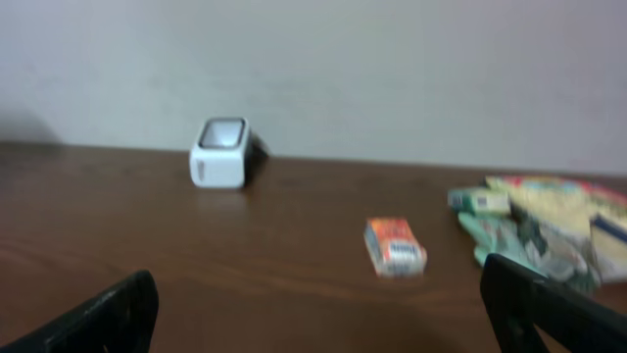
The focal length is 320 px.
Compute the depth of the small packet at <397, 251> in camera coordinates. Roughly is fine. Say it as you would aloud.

Fourteen inches.

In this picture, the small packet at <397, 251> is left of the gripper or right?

Right.

